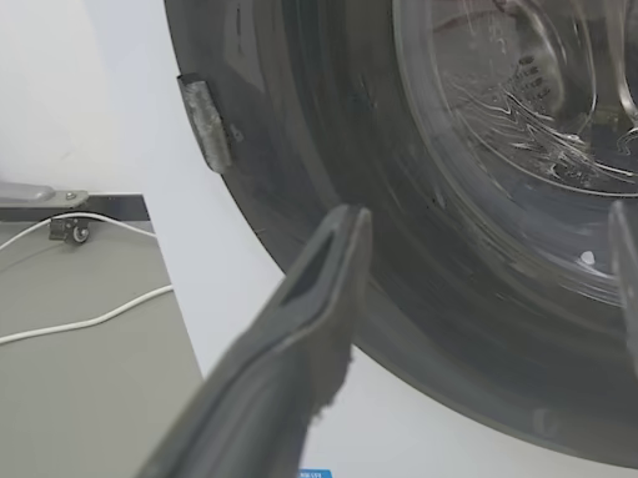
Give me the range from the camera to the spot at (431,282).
34.9 centimeters

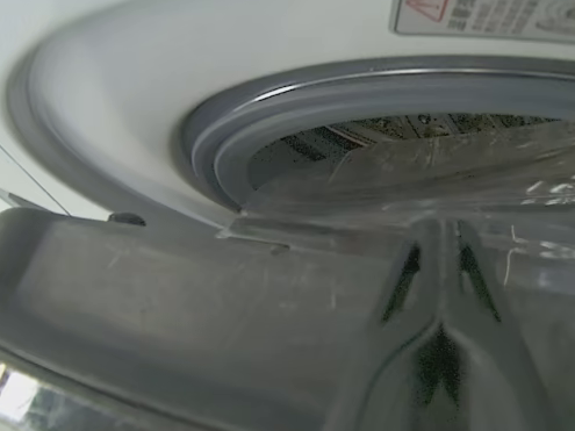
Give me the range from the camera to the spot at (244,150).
23.4 centimeters

